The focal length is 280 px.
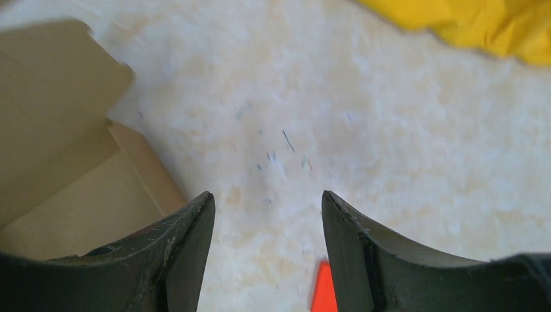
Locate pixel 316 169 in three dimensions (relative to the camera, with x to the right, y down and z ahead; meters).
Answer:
(0.041, 0.012, 0.282)

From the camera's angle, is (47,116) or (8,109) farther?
(47,116)

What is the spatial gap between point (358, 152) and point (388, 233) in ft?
0.656

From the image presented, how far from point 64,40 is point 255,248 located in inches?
8.74

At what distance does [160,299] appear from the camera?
7.6 cm

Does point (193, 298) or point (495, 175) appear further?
point (495, 175)

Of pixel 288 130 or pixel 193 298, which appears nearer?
pixel 193 298

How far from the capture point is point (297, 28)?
0.292 m

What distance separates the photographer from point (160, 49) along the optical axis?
0.950 ft

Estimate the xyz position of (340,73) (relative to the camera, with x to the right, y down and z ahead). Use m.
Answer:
(0.067, -0.086, 0.288)

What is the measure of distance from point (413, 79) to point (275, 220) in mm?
202

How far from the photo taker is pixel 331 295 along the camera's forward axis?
27.1cm

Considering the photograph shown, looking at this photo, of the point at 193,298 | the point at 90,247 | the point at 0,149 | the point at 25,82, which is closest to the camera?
the point at 193,298

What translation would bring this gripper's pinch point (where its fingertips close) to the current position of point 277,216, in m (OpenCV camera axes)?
(0.005, 0.037, 0.129)

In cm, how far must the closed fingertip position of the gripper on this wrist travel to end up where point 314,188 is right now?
13.8

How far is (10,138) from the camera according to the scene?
20.0 centimetres

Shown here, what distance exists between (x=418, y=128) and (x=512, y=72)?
0.383 ft

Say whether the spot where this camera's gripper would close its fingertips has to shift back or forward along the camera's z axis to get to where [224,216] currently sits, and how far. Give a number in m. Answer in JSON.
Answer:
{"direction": "forward", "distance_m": 0.129}

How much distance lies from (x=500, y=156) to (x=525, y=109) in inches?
2.22

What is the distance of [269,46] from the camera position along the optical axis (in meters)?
0.290

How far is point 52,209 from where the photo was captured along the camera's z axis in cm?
27.7

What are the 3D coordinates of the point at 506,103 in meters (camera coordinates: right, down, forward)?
(0.238, -0.056, 0.287)

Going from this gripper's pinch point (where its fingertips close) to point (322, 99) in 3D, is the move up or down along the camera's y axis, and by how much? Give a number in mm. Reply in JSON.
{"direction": "up", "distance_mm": 80}

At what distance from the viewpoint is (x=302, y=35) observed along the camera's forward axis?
0.955ft

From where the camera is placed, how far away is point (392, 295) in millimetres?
63

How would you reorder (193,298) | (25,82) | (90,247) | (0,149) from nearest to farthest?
(193,298), (25,82), (0,149), (90,247)
